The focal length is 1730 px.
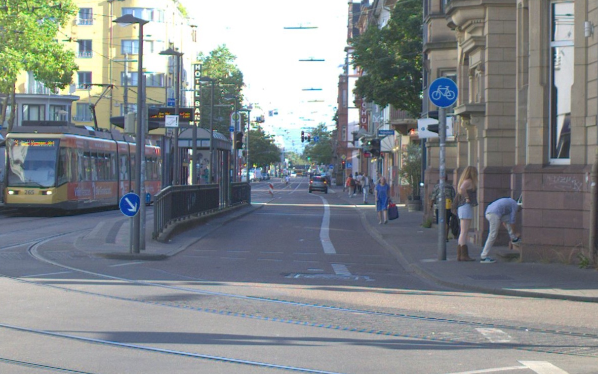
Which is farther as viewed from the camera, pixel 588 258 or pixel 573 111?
pixel 573 111

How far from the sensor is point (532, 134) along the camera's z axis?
32779 millimetres

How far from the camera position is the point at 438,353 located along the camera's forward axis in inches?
588

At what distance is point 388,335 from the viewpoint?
16.5m

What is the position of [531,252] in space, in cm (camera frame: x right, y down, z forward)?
(420, 116, 3138)

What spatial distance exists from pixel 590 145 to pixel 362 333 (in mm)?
14526

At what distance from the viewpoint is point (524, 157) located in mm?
38752

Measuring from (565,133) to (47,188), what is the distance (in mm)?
34079

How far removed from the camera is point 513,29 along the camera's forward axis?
3872 centimetres

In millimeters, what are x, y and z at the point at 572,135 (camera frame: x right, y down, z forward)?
(5292, -999, 33527)

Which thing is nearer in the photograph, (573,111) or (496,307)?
(496,307)

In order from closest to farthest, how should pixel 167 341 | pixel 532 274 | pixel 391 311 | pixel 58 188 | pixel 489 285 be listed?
pixel 167 341, pixel 391 311, pixel 489 285, pixel 532 274, pixel 58 188

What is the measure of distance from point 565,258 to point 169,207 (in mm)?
10149

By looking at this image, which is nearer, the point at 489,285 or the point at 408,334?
the point at 408,334

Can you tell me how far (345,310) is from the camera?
1918 cm

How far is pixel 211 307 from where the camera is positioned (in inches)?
762

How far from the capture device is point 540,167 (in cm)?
3111

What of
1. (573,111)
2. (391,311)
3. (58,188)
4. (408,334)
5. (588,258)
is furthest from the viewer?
(58,188)

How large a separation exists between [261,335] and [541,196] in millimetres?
15645

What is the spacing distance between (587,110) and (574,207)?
1705mm

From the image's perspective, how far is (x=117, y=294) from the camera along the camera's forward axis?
67.8ft

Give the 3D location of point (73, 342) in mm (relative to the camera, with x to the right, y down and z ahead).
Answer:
(-1983, 1359, 15226)

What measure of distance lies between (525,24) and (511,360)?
81.7 ft
